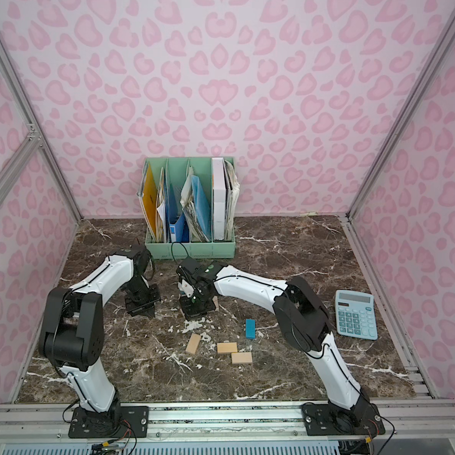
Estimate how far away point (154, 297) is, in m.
0.818
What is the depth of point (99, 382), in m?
0.592
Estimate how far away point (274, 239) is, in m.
1.159
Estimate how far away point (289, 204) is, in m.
1.236
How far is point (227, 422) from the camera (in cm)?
75.9
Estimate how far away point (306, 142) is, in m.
1.020
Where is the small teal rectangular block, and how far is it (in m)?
(251, 325), 0.915 m
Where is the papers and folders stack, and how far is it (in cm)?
(181, 206), 96.0 cm
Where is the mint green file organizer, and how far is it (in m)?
(190, 202), 0.959 m
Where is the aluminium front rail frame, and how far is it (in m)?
(21, 427), 0.748 m
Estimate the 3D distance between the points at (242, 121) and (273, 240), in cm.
47.2
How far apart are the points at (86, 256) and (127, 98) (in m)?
0.590
